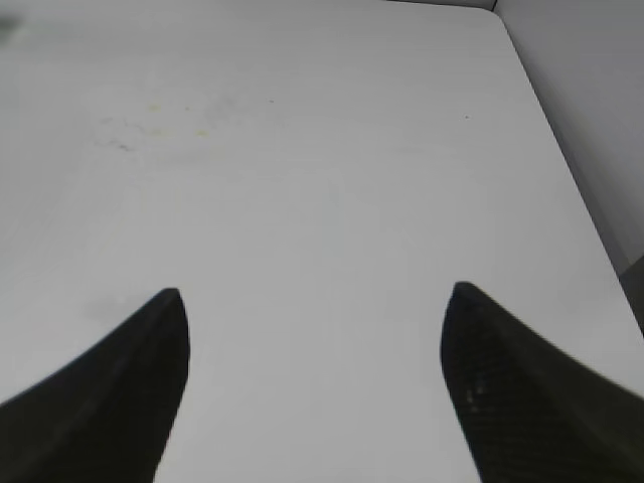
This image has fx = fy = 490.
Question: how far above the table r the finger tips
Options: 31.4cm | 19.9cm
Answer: 19.9cm

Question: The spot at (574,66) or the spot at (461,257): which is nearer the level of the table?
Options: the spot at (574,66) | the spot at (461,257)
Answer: the spot at (461,257)

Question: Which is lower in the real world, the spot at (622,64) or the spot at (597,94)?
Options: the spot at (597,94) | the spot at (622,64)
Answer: the spot at (597,94)

